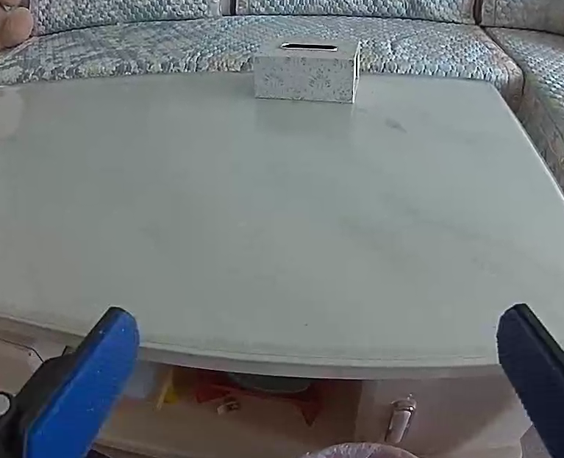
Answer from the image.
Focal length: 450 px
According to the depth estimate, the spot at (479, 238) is 506mm from the camera.
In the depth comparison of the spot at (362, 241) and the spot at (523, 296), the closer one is the spot at (523, 296).
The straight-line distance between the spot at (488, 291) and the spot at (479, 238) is 86mm.
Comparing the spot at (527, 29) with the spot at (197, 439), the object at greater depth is the spot at (527, 29).
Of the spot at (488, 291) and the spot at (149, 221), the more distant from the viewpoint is the spot at (149, 221).
